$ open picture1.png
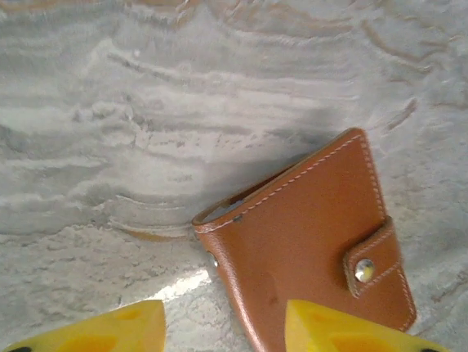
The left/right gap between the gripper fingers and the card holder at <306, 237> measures 0.03 m right.
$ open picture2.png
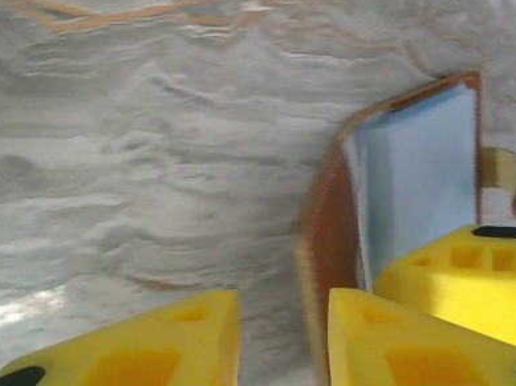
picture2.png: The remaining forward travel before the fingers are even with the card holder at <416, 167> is 0.10 m.
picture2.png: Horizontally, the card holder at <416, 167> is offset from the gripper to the right.
